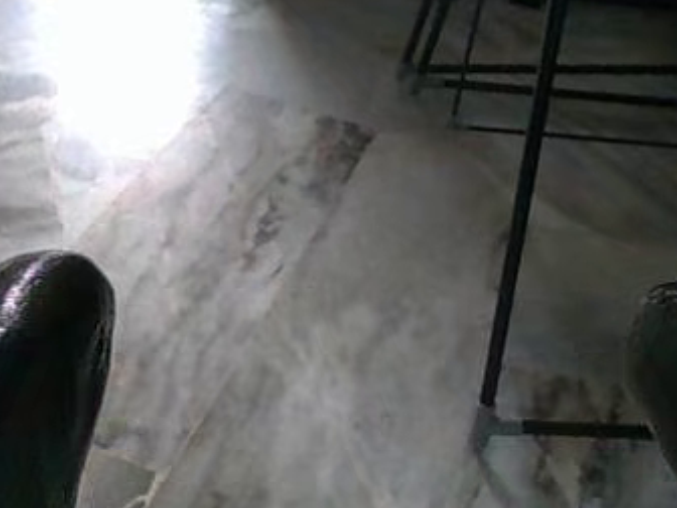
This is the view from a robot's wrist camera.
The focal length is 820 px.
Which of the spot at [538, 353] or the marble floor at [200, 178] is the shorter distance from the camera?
the spot at [538, 353]
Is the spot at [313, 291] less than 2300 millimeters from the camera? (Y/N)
Y
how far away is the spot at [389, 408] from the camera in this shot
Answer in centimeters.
~100.2 centimeters
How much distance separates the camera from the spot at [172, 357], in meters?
~1.024 meters
